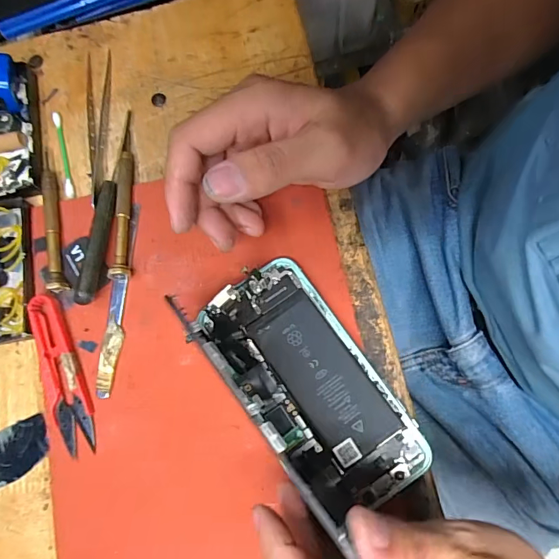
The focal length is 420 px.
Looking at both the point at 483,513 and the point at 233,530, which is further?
the point at 483,513

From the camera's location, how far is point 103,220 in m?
0.28

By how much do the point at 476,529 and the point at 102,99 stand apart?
354 mm

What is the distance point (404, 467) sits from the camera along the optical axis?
0.782 ft

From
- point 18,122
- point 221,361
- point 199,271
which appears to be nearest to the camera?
point 221,361

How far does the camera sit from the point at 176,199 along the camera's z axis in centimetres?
21.1

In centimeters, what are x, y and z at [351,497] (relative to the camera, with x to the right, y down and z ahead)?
(4.0, 12.3, 23.7)

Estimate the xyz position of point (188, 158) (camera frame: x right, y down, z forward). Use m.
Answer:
(-0.045, -0.059, 0.207)

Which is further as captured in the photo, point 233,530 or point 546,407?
point 546,407

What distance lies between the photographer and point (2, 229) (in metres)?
0.29

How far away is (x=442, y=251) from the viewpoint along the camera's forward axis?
414 mm

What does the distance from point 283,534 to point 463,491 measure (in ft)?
0.98

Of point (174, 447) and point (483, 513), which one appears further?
point (483, 513)

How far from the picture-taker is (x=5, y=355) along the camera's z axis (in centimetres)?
27.9

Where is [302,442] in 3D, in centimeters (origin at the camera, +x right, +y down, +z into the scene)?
(1.3, 9.5, 24.5)

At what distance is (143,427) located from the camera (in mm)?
260

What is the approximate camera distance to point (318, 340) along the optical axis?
25.7 cm

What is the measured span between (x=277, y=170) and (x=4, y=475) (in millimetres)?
251

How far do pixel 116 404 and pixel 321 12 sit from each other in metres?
0.43

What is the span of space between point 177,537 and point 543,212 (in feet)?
0.99

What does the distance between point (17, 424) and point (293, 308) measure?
191mm

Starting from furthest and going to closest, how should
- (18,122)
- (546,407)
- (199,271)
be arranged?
1. (546,407)
2. (18,122)
3. (199,271)

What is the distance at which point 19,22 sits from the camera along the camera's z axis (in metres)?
0.32
